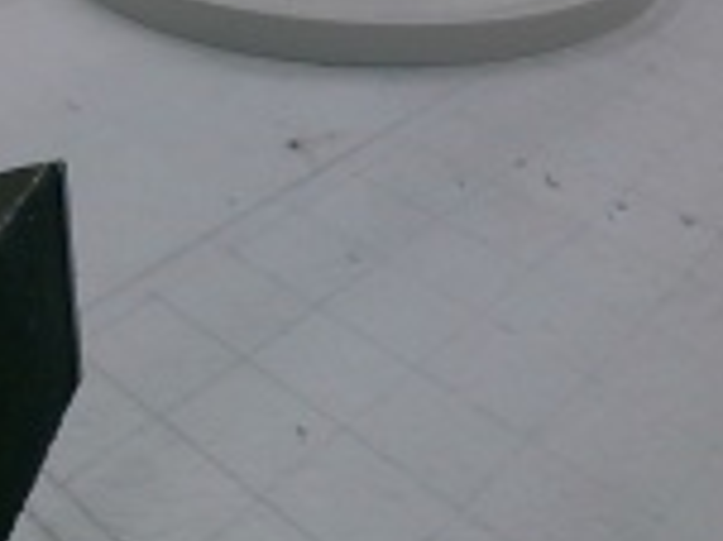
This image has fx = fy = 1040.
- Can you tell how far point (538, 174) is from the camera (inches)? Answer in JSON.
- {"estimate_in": 9.5}
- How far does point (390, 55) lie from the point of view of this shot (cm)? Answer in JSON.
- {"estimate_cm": 27.5}
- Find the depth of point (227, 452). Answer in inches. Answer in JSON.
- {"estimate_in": 6.6}
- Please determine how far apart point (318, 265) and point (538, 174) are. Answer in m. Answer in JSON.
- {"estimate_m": 0.062}
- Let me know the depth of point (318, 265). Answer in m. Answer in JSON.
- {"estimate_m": 0.209}
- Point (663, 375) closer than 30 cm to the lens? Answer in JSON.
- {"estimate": true}
